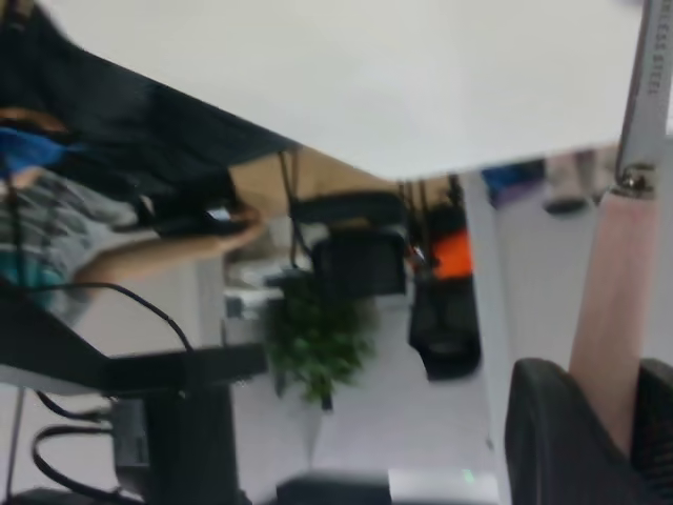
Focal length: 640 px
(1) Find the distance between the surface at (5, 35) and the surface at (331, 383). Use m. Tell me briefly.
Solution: Taking depth into account, the surface at (5, 35) and the surface at (331, 383) are 2.684 meters apart.
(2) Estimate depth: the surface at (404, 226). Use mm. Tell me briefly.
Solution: The camera sees the surface at (404, 226) at a depth of 2326 millimeters.
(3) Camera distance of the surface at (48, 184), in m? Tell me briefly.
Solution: The distance between the lens and the surface at (48, 184) is 0.984 meters.
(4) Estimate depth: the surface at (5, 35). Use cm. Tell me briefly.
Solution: Measured from the camera, the surface at (5, 35) is 71.5 centimeters away.
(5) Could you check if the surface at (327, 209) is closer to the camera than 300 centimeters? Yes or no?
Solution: yes
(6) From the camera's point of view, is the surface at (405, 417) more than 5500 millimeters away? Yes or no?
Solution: no
